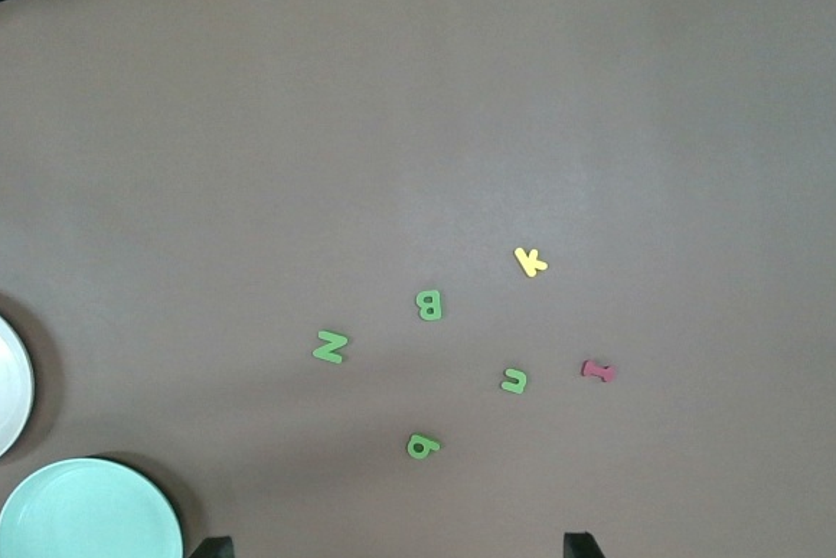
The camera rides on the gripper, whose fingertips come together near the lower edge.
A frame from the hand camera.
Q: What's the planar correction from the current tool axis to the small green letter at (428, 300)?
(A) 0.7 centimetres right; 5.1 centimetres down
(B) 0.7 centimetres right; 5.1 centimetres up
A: B
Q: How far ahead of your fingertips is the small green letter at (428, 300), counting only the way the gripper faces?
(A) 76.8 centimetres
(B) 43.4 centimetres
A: B
